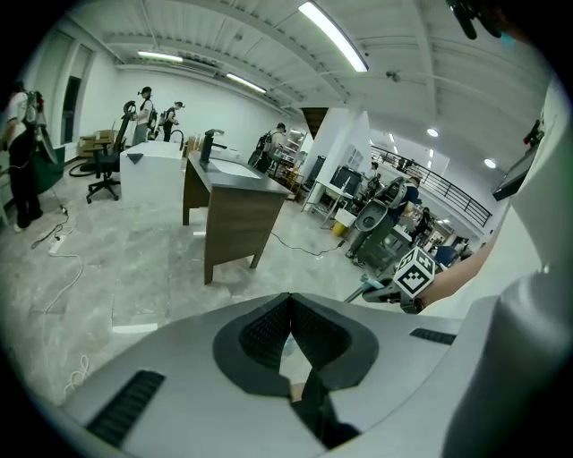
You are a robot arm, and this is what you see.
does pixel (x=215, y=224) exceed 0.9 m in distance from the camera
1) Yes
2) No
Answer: 2
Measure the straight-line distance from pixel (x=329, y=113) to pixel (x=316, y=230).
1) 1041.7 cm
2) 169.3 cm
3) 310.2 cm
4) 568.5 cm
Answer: 3
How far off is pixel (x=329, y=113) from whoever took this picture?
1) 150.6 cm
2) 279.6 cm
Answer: 2
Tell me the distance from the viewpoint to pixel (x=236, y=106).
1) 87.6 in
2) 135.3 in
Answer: 2
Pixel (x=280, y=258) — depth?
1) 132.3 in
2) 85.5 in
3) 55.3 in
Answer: 3
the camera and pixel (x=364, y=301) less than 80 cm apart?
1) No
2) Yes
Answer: 1
